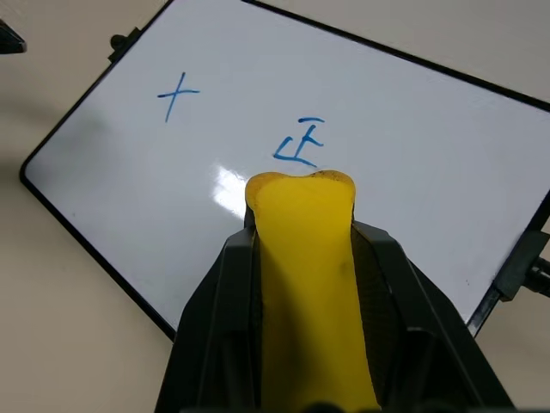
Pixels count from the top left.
| farthest of the yellow eraser at (309, 285) and the spot at pixel (137, 70) | the spot at pixel (137, 70) |
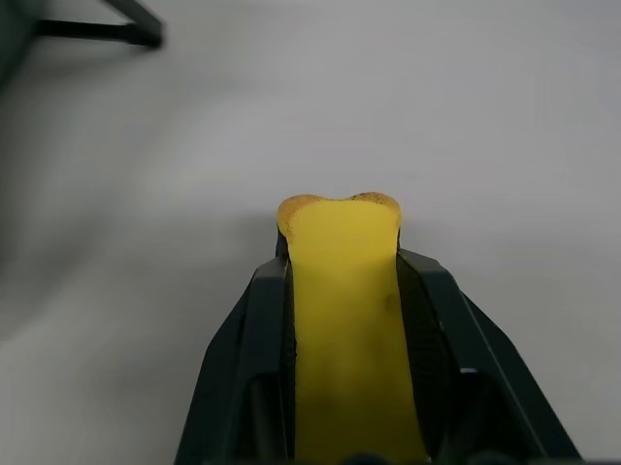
| farthest of the spot at pixel (543, 405) and the eraser at (344, 319) | the eraser at (344, 319) |
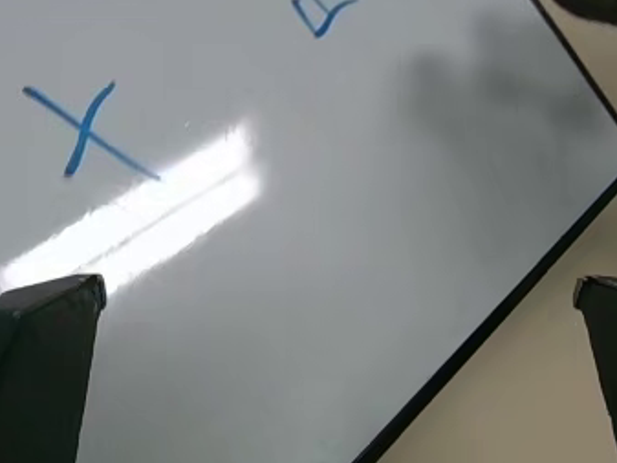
| farthest of the spot at pixel (443, 423) and the spot at pixel (193, 332) | the spot at pixel (443, 423) |
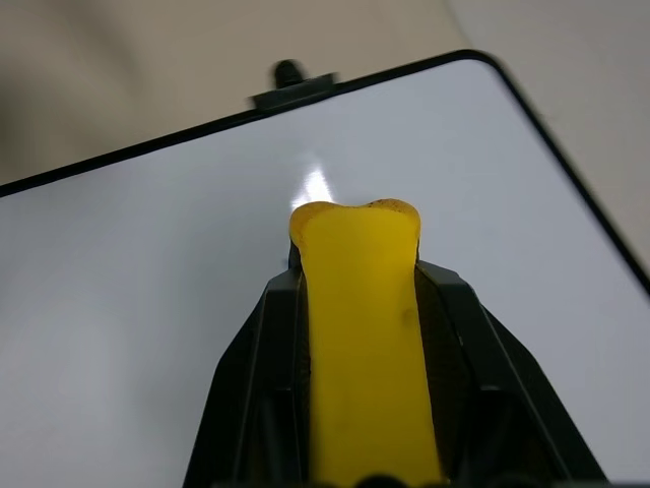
| farthest of the spot at pixel (262, 115) and the yellow eraser at (362, 334) | the spot at pixel (262, 115) |
